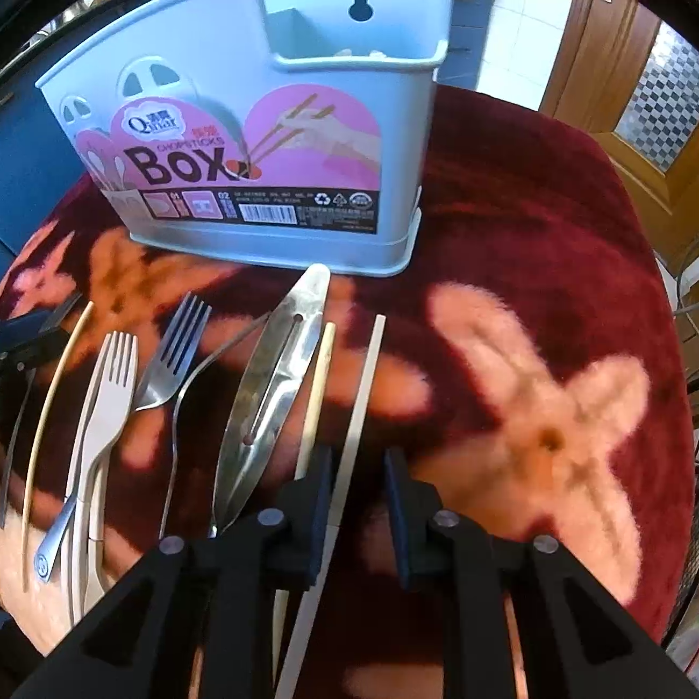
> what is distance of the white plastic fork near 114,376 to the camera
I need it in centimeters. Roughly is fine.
The camera is 12 centimeters from the white plastic fork near 114,376.
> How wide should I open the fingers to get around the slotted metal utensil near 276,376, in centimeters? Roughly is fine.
Close to 2 centimeters.
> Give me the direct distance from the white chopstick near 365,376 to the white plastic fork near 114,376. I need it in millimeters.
Roughly 115 millimeters in a straight line.
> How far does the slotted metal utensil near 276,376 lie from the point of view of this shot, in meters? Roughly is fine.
Approximately 0.13 meters.
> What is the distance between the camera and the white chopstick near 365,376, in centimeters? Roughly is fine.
I'd estimate 13 centimeters.
